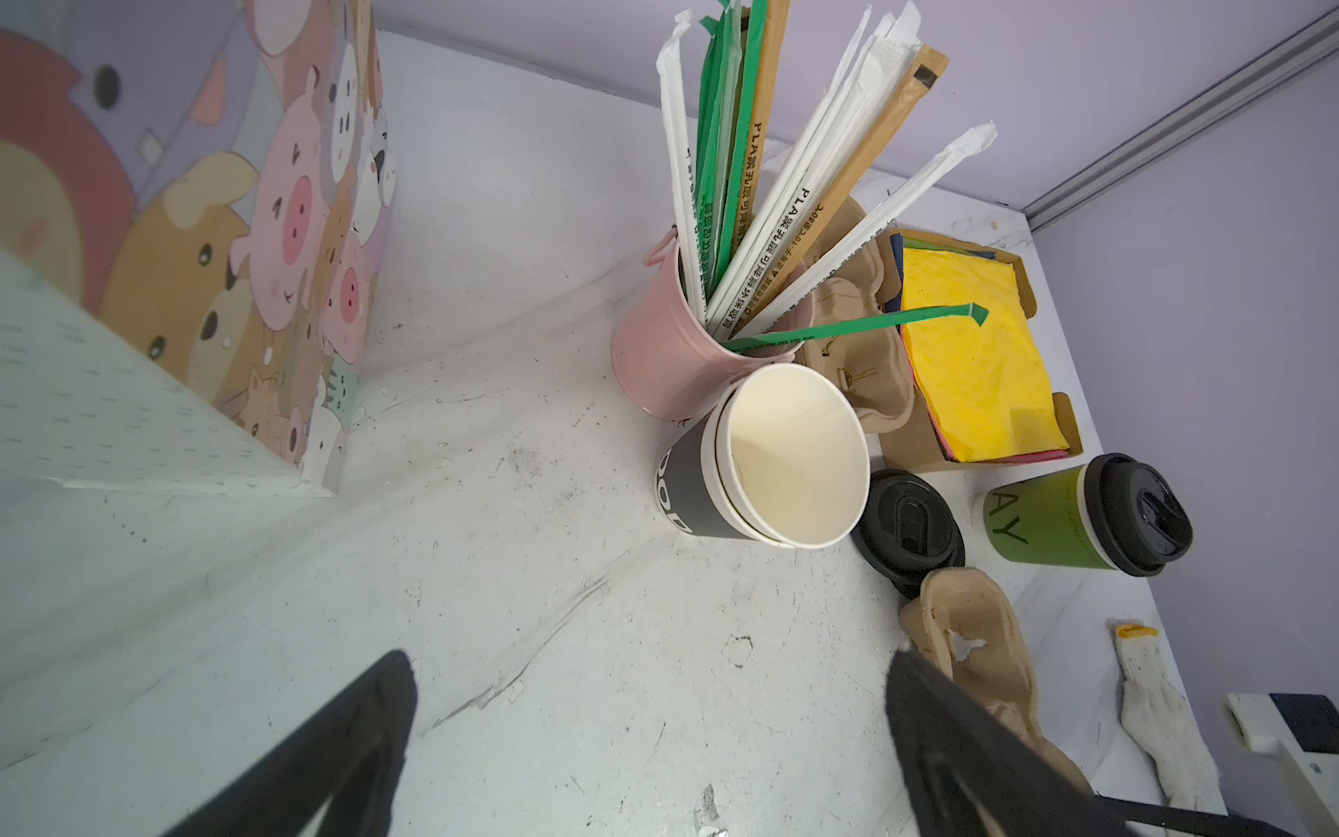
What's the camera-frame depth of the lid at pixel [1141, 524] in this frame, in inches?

approximately 13.7 in

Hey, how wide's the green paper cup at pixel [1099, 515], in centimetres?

approximately 8.0 cm

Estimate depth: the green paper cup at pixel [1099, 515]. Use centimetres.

approximately 35.5 cm

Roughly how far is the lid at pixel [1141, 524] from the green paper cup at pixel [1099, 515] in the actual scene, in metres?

approximately 0.026 m

